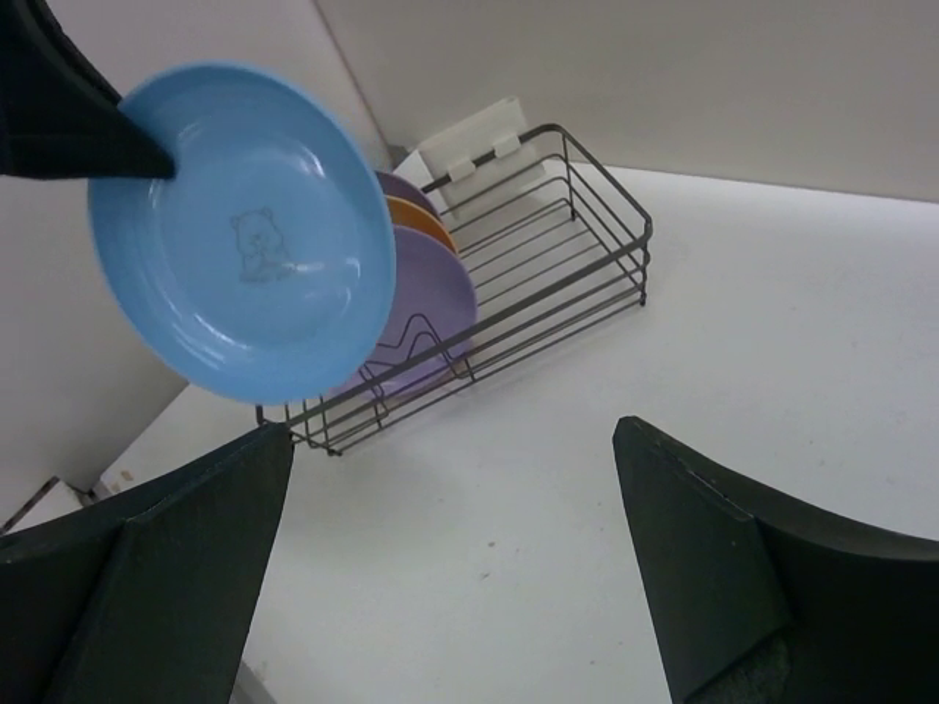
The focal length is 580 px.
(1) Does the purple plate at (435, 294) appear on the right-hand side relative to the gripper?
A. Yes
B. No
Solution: B. No
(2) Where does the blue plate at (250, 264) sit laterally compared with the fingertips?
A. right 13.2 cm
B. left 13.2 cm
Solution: B. left 13.2 cm
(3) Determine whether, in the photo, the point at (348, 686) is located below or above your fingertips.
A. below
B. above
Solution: A. below
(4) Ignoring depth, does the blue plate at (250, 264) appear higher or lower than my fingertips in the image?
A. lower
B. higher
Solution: B. higher
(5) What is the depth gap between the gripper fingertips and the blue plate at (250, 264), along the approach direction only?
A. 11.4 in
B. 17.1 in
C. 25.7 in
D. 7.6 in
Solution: D. 7.6 in
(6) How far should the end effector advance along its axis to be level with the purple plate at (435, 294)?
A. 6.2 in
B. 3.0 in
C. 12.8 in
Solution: C. 12.8 in
